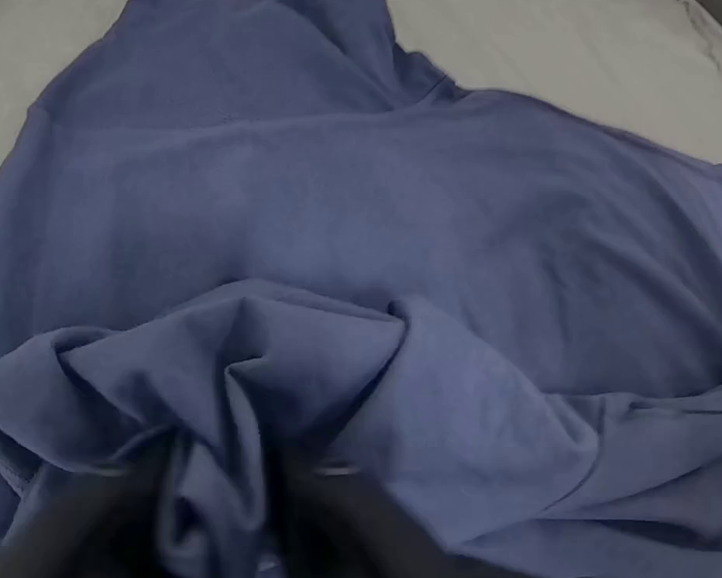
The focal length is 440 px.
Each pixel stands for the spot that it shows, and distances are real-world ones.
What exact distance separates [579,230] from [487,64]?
147 mm

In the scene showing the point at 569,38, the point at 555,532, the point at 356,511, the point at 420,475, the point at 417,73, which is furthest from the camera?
the point at 569,38

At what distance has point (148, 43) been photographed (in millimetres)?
194

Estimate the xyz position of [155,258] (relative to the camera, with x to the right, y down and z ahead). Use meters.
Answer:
(-0.073, -0.011, 0.145)

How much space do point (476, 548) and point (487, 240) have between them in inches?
4.97

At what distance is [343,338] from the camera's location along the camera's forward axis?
11.4 cm

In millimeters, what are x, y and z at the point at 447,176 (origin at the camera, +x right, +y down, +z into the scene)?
(43, -53, 208)

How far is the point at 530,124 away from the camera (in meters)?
0.256

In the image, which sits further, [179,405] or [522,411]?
[522,411]

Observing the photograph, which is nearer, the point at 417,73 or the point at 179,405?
the point at 179,405

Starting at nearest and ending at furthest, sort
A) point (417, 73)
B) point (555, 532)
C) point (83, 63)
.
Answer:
point (555, 532) → point (83, 63) → point (417, 73)

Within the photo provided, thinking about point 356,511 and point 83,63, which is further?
point 83,63

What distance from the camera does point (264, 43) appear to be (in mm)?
208

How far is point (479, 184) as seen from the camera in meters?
0.213

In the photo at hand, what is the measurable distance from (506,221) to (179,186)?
0.493ft

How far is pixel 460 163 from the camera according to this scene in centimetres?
21.5

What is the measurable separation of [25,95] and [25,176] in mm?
77

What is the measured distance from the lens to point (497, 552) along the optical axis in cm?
14.1

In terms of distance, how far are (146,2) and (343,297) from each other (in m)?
0.224

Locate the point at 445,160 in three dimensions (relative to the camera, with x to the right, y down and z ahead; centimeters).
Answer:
(4.4, -6.1, 21.2)

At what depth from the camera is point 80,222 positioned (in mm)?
142

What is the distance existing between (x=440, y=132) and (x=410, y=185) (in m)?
0.046

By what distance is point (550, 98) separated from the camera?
0.963 feet
